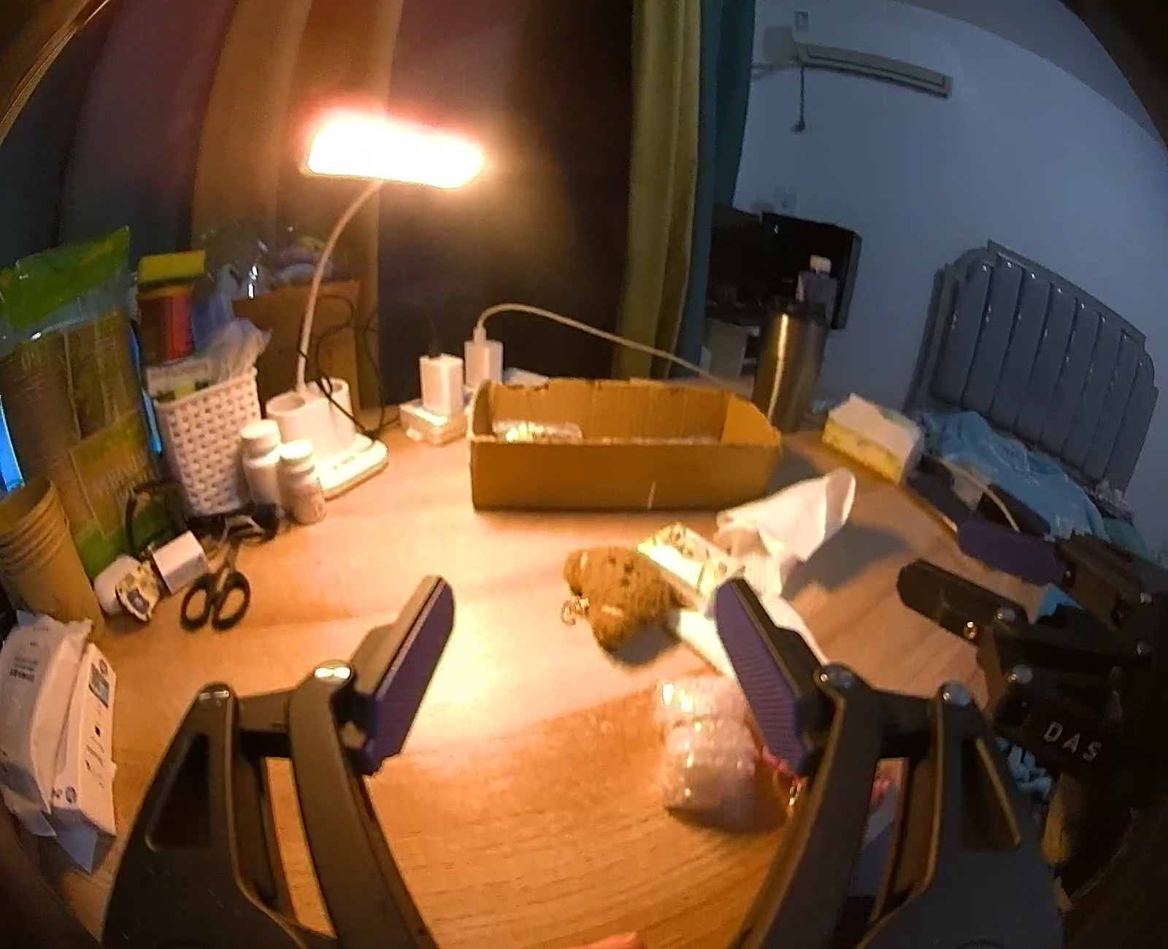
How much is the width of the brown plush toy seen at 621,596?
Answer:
Around 0.067 m, I'd say.
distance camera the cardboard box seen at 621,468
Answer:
The depth is 0.345 m.
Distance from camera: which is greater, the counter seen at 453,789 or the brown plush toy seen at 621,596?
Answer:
The brown plush toy is more distant.
